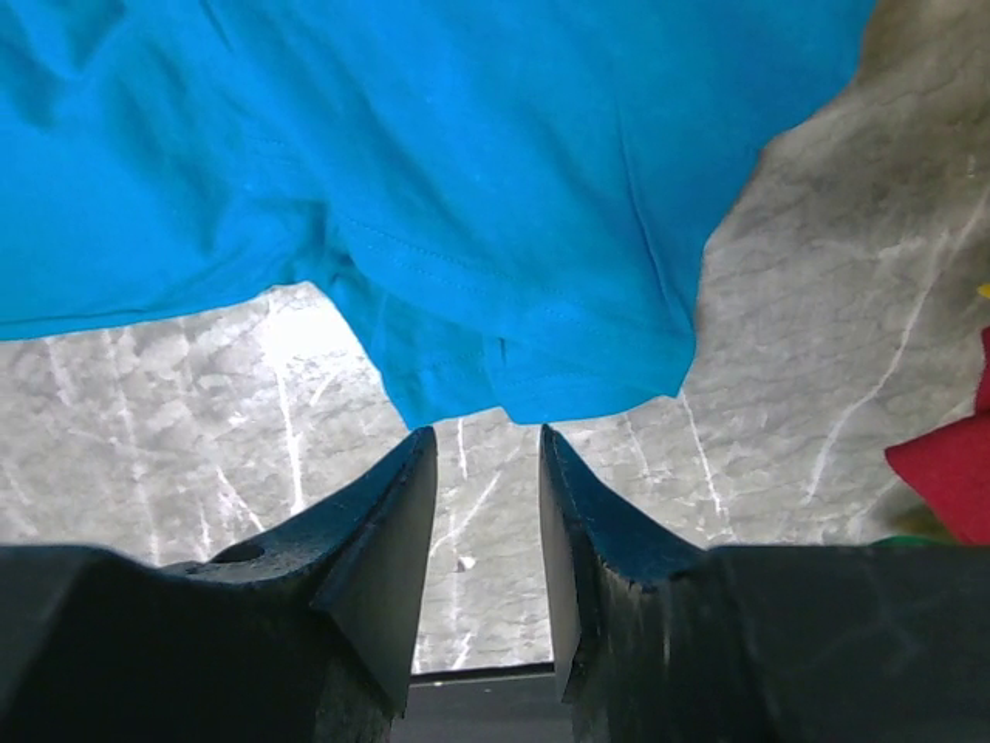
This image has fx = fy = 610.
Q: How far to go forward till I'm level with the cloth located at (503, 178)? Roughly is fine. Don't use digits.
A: nine centimetres
